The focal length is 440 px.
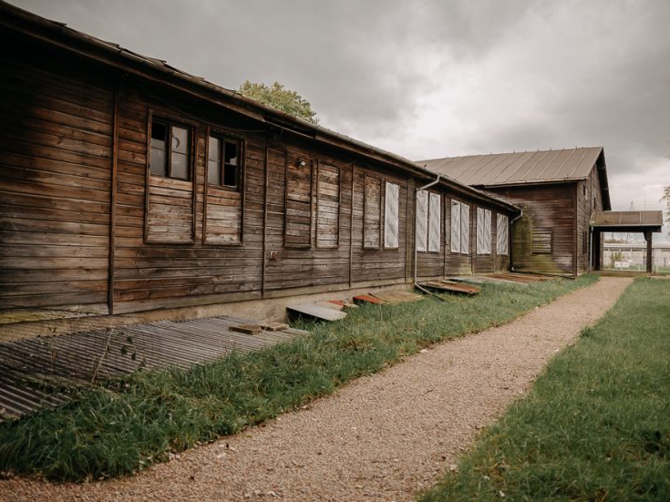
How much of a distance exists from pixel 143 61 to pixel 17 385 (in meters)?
3.94

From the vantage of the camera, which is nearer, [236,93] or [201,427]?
[201,427]

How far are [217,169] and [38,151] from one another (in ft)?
8.87

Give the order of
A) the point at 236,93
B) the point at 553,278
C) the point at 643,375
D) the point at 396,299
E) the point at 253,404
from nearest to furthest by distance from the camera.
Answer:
the point at 253,404
the point at 643,375
the point at 236,93
the point at 396,299
the point at 553,278

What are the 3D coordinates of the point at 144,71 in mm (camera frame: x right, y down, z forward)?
(-2466, -2322, 5679)

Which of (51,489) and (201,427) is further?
(201,427)

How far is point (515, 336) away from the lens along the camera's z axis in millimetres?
7341

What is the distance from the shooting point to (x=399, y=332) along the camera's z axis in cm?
675

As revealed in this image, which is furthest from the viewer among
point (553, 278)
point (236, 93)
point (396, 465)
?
point (553, 278)

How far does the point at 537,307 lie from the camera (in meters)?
11.2

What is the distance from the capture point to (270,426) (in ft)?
11.5

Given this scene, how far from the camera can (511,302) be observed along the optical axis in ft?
35.7

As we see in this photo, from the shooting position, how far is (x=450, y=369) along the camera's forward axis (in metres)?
5.26

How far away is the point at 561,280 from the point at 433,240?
8632mm

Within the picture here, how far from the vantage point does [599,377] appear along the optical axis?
4.74m

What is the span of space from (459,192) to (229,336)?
12.0 meters

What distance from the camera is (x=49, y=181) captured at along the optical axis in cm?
513

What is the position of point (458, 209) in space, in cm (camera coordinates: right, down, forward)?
(441, -150, 1588)

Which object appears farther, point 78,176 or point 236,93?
point 236,93

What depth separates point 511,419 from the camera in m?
3.58

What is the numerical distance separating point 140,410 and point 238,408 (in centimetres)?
76

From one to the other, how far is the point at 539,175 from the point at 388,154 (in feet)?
49.4

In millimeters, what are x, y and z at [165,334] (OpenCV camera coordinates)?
(-2189, 1085, 5611)
